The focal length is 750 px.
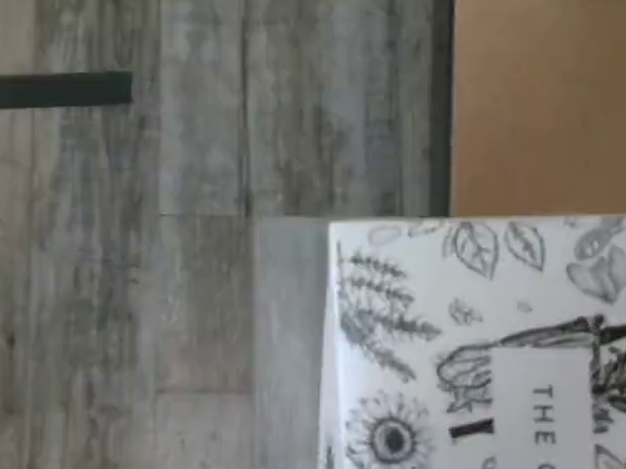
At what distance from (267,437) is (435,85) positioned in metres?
0.213

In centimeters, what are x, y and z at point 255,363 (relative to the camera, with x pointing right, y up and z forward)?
(-3.2, -7.0, 41.3)

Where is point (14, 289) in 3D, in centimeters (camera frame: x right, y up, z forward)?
(-16.6, -3.0, 42.0)

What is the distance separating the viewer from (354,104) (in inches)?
16.49

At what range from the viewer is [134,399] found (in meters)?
0.413

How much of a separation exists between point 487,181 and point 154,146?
186mm

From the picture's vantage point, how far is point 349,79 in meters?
0.420

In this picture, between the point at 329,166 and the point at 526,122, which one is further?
the point at 329,166

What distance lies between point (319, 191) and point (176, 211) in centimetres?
8.0

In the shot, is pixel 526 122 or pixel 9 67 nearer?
pixel 526 122

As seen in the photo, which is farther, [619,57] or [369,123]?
[369,123]

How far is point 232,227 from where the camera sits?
1.368 ft

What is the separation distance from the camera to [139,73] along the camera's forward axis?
0.424 m

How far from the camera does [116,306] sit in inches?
16.42

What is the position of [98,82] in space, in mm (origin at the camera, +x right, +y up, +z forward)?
(-120, 85, 425)

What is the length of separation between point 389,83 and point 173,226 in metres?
0.143

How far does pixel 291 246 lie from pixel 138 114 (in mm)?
113

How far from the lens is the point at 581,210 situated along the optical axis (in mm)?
338

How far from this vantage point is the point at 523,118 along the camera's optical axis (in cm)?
34.1

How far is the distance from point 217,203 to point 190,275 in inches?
1.67

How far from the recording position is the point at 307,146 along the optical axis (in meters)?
0.418
